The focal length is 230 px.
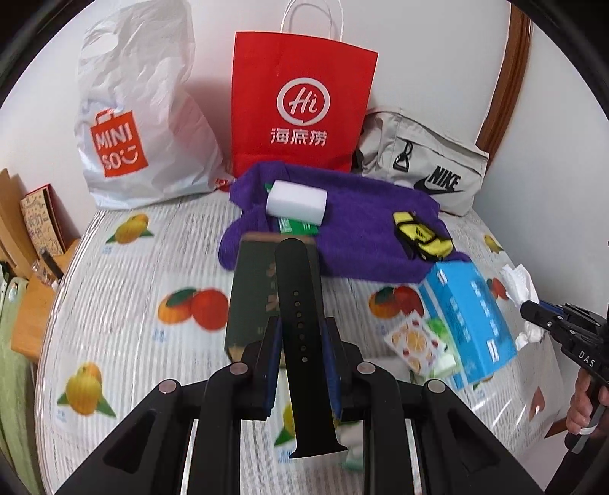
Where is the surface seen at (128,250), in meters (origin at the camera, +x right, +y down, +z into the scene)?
(-0.241, -0.019, 0.264)

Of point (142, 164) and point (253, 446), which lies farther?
point (142, 164)

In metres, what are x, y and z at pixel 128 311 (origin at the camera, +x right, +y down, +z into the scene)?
(-0.198, 0.054, 0.213)

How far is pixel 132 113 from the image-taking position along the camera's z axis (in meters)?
0.184

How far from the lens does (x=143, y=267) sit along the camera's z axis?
0.829 feet

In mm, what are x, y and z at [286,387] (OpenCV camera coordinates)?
(-14, 116, 199)

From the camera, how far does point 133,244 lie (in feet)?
0.890

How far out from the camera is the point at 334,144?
37.4cm

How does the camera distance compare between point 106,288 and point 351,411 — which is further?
point 106,288

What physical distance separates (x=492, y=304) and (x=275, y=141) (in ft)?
1.351

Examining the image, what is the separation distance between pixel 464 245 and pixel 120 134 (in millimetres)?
609

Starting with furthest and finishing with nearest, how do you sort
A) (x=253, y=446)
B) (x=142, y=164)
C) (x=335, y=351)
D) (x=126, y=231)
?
(x=126, y=231)
(x=142, y=164)
(x=253, y=446)
(x=335, y=351)

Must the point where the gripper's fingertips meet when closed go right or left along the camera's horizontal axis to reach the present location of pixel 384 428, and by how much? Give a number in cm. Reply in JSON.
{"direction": "right", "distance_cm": 2.4}

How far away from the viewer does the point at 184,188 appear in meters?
0.318

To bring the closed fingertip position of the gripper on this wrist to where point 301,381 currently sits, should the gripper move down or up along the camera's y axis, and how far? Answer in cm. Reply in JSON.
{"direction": "down", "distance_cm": 2.3}

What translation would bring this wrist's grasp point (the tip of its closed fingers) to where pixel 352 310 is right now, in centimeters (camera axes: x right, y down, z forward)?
(6.0, 1.8, 13.4)

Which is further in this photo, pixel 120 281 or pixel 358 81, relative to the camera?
pixel 358 81

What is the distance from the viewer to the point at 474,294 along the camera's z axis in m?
0.230

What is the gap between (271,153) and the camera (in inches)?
14.77

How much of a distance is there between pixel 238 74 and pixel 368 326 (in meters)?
0.391

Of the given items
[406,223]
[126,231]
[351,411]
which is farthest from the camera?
[406,223]

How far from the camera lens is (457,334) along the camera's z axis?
0.718ft

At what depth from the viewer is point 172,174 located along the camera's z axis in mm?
289

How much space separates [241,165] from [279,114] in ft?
0.378

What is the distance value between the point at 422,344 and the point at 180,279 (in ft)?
0.925

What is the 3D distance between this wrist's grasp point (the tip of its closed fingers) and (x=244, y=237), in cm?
12.7

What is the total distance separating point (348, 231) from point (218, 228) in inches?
7.52
